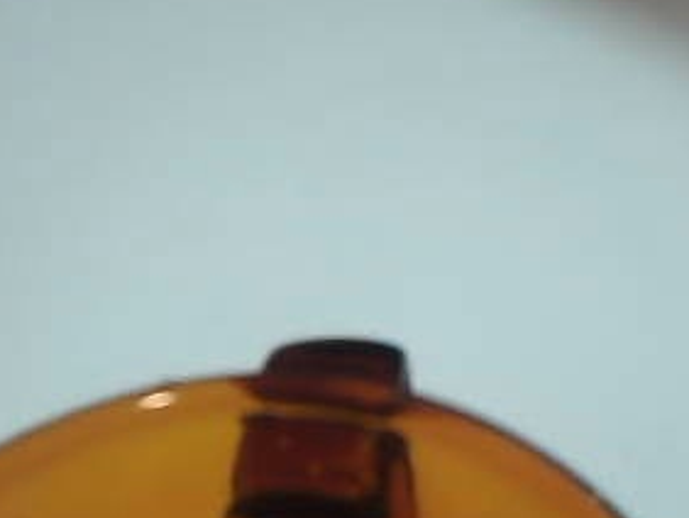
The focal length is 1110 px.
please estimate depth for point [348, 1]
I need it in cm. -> 39.0 cm.
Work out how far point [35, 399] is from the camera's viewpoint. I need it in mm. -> 273 mm.
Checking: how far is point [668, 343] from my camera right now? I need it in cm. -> 31.3 cm.
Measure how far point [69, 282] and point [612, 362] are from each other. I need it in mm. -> Around 148 mm, point to point.
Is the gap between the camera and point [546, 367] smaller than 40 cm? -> Yep
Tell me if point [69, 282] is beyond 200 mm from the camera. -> Yep
